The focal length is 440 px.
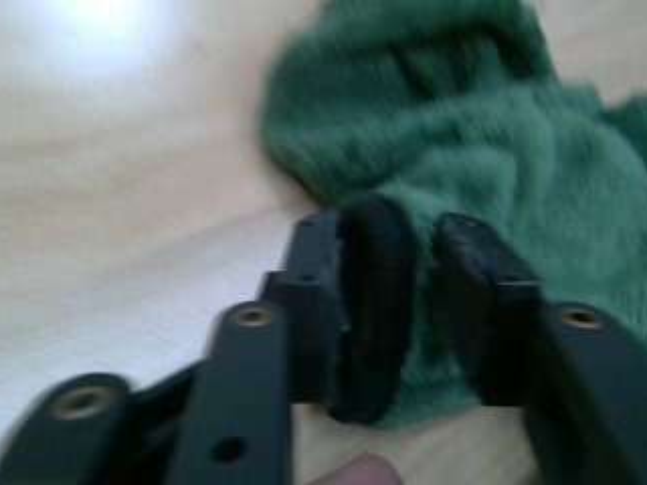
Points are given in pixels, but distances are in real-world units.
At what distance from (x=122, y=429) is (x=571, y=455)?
60 mm

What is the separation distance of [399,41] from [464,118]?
0.144 feet

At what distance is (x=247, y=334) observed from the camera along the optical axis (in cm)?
6.7

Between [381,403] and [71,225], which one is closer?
[381,403]

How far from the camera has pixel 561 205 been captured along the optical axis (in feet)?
0.458

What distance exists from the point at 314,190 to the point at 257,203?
0.017 m

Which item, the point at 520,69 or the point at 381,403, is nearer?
the point at 381,403

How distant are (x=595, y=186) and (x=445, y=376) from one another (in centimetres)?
9.3

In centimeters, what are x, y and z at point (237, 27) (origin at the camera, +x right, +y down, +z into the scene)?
(-3.2, -8.0, 16.4)

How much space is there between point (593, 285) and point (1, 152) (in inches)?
6.69

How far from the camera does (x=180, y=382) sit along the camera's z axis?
0.067m

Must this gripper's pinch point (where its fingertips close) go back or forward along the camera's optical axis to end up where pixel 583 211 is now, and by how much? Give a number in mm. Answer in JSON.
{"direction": "forward", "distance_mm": 28}

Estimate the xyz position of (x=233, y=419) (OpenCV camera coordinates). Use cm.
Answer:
(-1.0, 2.0, 5.1)

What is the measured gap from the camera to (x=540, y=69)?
0.552 feet

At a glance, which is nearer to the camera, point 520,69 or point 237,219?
point 237,219

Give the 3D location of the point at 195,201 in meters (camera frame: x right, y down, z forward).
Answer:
(-0.036, -0.012, 0.127)

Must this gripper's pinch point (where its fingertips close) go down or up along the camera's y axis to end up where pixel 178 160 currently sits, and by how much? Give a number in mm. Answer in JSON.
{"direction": "up", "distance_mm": 32}

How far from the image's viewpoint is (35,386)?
0.096 metres

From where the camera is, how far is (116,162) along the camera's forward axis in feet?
0.409

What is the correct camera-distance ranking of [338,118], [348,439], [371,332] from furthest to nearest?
[338,118] → [348,439] → [371,332]

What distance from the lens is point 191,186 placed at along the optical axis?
128 millimetres

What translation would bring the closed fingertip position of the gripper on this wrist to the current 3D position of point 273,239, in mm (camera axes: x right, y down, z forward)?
(-29, -8, 16)

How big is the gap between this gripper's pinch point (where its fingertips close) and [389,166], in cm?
3.3

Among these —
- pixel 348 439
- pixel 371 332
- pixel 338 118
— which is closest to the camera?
pixel 371 332

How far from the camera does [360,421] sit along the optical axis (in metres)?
0.105

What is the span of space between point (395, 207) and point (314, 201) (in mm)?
39

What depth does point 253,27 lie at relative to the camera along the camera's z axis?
166 mm
